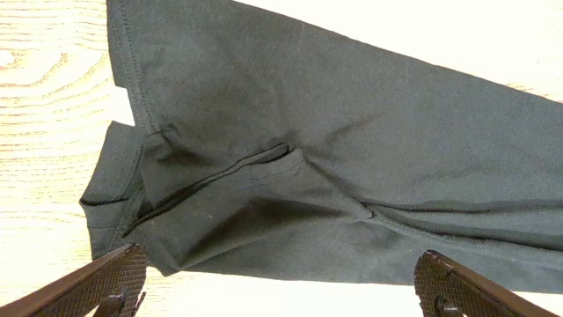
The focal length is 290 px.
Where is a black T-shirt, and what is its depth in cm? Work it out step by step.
Location: (321, 157)
Edge pixels: (320, 280), (331, 33)
Apparent size = sqrt((331 - 320)**2 + (280 - 33)**2) = 247 px
True size ~ 21.7 cm
Distance from the camera = focal length * true size / apparent size = 290 * 21.7 / 247 = 25.5 cm
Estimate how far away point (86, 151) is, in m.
0.235
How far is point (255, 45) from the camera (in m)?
0.227
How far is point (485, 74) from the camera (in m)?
0.244
